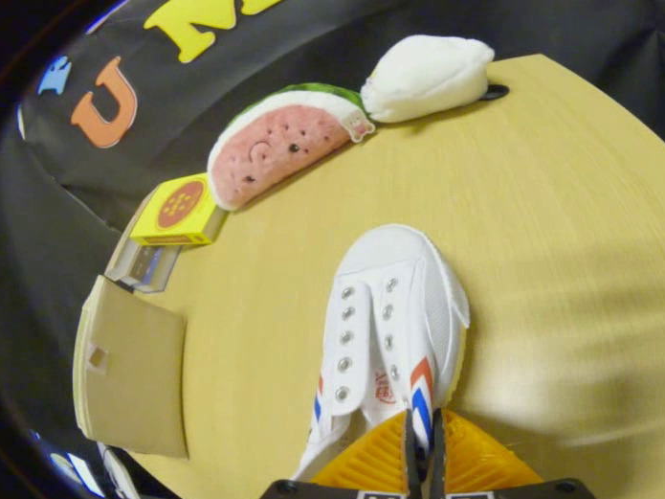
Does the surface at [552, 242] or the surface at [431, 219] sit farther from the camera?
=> the surface at [431, 219]
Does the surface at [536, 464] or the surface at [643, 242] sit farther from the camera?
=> the surface at [643, 242]
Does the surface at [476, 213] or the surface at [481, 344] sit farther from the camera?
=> the surface at [476, 213]
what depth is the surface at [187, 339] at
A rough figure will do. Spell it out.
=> four hundred thirty-seven millimetres
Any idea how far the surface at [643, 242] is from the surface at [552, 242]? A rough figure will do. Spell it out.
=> seventy-four millimetres
